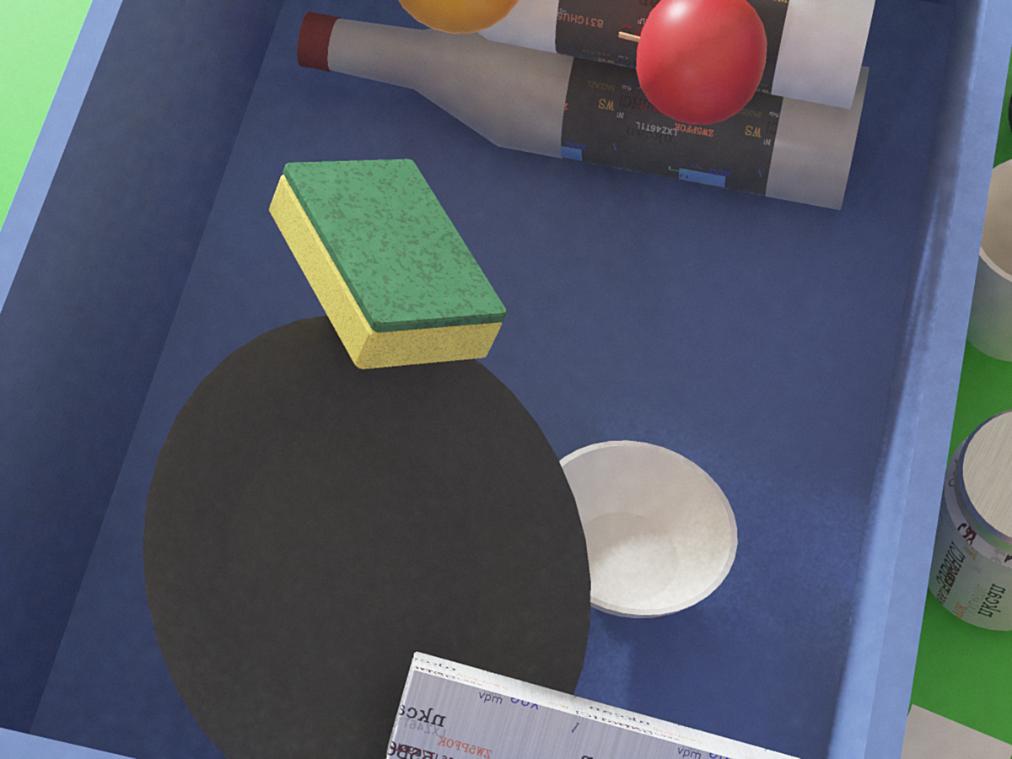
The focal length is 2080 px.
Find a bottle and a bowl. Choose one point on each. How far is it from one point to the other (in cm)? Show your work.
Bottle: at (597, 110), depth ≈ 107.6 cm
Bowl: at (649, 527), depth ≈ 101.0 cm
Difference in the image plane ≈ 21.2 cm
Depth difference = 107.6 − 101.0 = 6.6 cm
Straight-line distance = √(difference in the image plane² + depth difference²) = √(21.2² + 6.6²) = 22.2 cm
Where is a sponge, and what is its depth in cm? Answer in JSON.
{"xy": [386, 262], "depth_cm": 89.7}
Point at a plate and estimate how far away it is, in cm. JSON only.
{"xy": [354, 544], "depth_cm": 90.8}
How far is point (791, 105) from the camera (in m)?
1.06
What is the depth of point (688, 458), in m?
1.06
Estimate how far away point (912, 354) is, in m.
0.94
